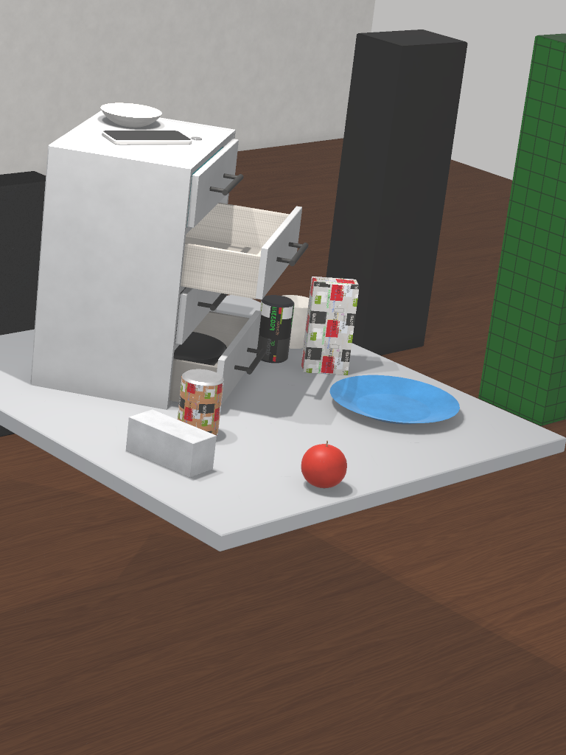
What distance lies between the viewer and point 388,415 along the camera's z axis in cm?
369.0

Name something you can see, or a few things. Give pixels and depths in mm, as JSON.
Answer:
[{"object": "can", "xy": [201, 399], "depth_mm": 3445}, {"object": "box", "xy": [329, 325], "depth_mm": 3841}]

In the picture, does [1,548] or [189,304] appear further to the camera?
[1,548]

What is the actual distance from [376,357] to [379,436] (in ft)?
1.436

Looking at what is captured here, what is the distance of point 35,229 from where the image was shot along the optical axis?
5159mm

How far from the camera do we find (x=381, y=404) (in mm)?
3740

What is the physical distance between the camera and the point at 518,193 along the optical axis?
5778 mm

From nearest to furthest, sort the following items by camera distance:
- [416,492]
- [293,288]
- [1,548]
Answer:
[416,492] → [1,548] → [293,288]

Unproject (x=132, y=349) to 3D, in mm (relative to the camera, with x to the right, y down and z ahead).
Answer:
(-272, -50, 3575)

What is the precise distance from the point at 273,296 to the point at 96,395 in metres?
0.469

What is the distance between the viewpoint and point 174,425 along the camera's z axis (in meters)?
3.361

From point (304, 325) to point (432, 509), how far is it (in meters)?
1.338

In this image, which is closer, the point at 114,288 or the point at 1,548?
the point at 114,288

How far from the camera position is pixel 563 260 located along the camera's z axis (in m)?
5.696

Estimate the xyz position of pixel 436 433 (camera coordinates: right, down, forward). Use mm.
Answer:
(283, 102, 3643)

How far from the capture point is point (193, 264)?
3520 millimetres

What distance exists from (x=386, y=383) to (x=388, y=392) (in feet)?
0.093

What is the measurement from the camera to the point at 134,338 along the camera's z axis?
356.7 cm
